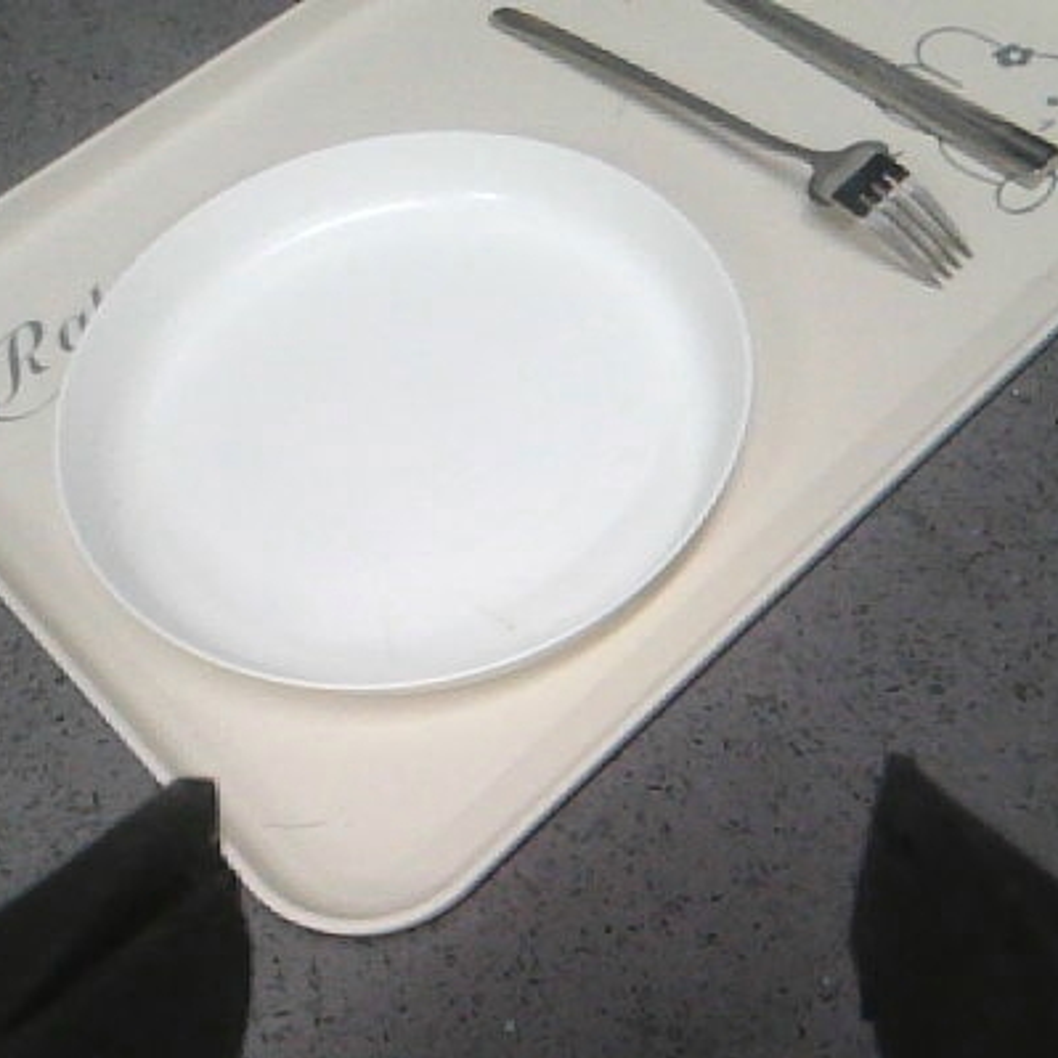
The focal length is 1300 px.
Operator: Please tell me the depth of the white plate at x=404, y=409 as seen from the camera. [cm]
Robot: It's 36.4 centimeters away.
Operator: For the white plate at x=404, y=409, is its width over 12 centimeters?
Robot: yes
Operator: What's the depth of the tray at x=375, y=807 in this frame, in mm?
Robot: That's 305 millimeters.
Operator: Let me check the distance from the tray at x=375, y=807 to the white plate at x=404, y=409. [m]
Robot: Somewhere around 0.117 meters.
